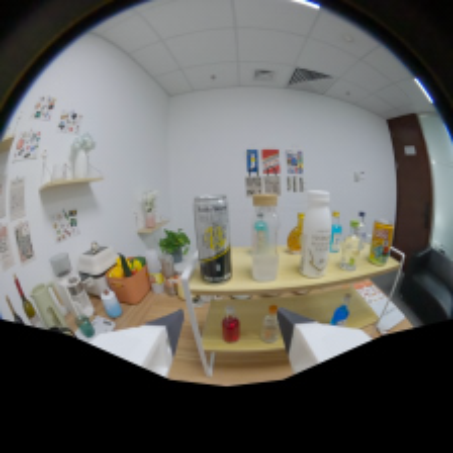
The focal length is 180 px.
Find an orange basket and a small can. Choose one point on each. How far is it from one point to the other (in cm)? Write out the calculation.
Orange basket: at (130, 290), depth ≈ 65.5 cm
Small can: at (209, 211), depth ≈ 25.3 cm
Offset across the image ≈ 49.3 cm
Depth offset = 65.5 - 25.3 = 40.2 cm
Straight-line distance = √(offset across the image² + depth offset²) = √(49.3² + 40.2²) = 63.6 cm
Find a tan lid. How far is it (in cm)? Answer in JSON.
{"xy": [265, 199], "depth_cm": 25.6}
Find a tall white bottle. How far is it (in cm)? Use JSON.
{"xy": [316, 235], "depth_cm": 25.7}
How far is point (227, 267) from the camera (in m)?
0.28
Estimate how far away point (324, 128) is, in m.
1.76
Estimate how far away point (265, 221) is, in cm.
26.4
